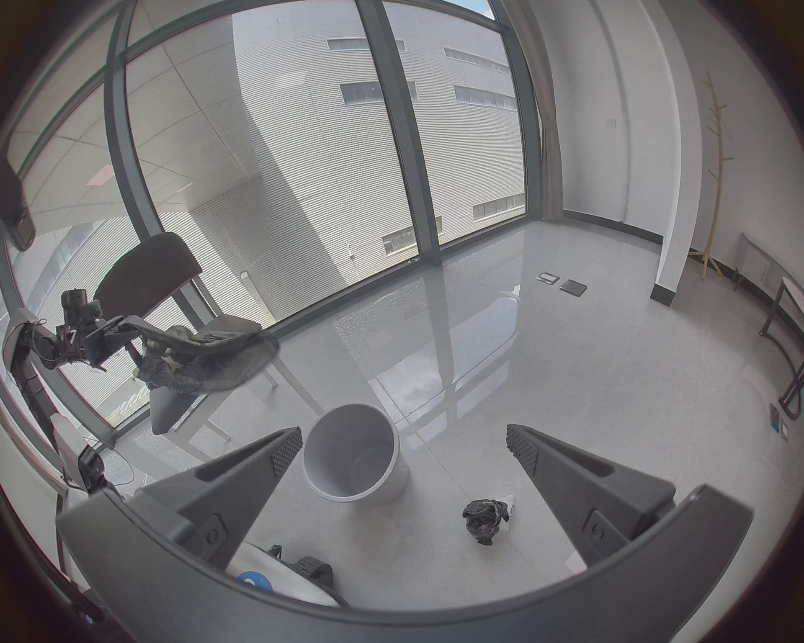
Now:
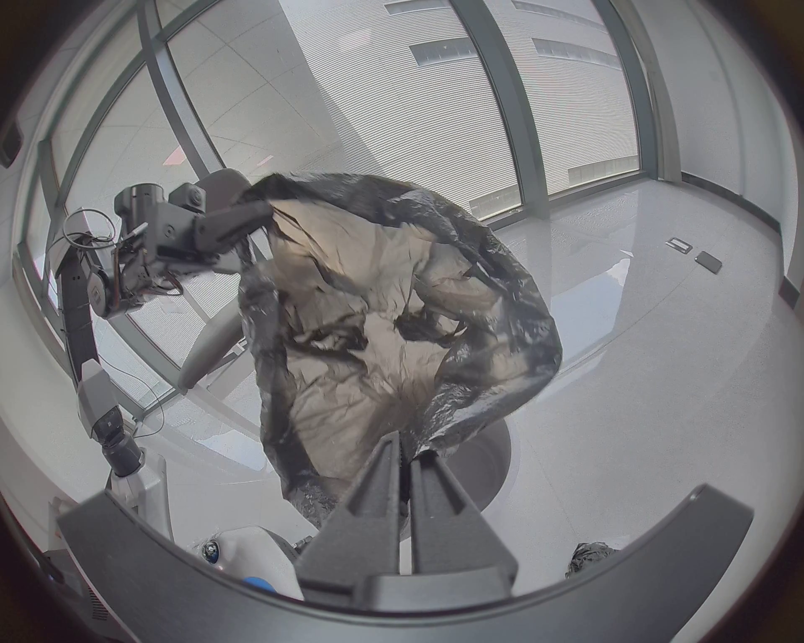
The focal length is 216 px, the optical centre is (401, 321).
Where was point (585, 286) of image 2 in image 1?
[462, 322]
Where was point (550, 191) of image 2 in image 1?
[443, 239]
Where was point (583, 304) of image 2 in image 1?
[460, 337]
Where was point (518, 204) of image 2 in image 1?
[415, 253]
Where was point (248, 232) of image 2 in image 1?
moved
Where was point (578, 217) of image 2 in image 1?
[465, 262]
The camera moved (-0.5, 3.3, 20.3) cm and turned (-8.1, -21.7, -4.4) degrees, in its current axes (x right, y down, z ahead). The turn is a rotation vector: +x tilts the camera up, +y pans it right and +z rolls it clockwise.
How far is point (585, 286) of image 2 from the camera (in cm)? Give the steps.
Same point in image 1: (462, 322)
Lens distortion: too large to triangulate
Depth by eye ≈ 60.8 cm
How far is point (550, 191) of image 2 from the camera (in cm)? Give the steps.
Same point in image 1: (443, 239)
Lens distortion: too large to triangulate
Depth by eye ≈ 107.5 cm
